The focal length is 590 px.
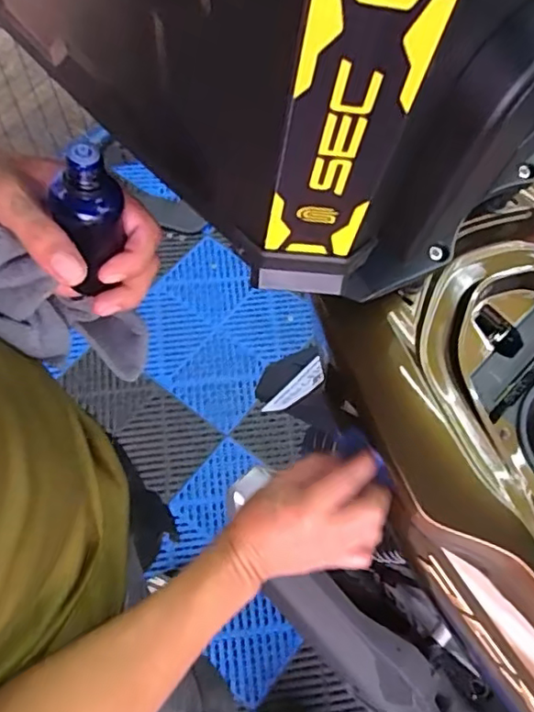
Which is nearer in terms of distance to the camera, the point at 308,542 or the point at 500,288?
the point at 308,542

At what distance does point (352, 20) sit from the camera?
196 millimetres

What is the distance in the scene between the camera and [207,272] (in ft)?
5.201

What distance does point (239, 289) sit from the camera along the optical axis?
1.536 m

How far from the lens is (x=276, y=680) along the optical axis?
111.8cm

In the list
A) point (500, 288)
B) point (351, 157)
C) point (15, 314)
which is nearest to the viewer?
point (351, 157)

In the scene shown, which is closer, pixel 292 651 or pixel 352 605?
pixel 352 605

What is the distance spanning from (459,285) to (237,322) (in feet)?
3.435

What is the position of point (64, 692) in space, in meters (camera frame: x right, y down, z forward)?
(-0.121, 0.201, 0.344)

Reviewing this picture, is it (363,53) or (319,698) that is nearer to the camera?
(363,53)

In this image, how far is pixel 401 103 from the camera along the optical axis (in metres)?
0.227

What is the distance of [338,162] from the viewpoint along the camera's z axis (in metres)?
0.259

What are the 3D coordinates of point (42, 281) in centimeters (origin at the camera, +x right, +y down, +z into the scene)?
(-12.3, -4.0, 33.9)

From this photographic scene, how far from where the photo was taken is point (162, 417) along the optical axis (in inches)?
55.44

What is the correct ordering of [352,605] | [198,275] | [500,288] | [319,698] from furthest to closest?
[198,275]
[319,698]
[352,605]
[500,288]

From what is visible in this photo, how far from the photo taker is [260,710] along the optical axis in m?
1.093

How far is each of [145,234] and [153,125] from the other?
0.055 metres

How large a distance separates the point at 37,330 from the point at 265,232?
0.481 ft

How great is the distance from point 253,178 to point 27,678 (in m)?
0.319

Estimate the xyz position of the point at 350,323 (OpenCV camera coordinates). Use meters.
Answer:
(0.065, -0.025, 0.456)

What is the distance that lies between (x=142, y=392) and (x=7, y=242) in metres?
1.130

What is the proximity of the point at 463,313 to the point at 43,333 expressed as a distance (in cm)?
33.7

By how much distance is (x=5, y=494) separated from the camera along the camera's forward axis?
294 mm
